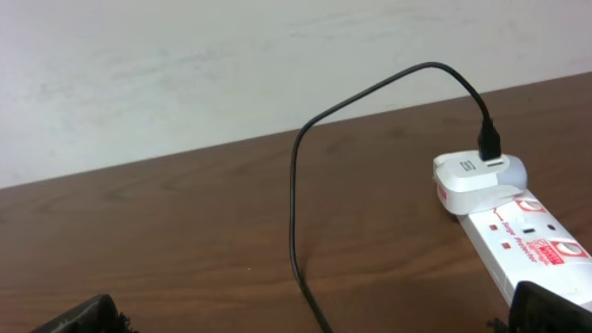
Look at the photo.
Operator: Checking: how far is the point at 130,166 from my camera right now?
Robot: 656 millimetres
Operator: Which is nearer to the camera, would you say: the point at 36,245 or the point at 363,271?
Robot: The point at 363,271
Operator: Along the viewing direction, how far away is the point at 566,270?
Robot: 249 millimetres
Operator: How far do you reckon the point at 493,248 is from the point at 363,271?
Robot: 103 millimetres
Operator: Measure the point at 566,270 to the point at 205,165, straight line.
Robot: 464 millimetres
Operator: How far does the point at 493,248 lie from the point of view of this shot?
Robot: 284 millimetres
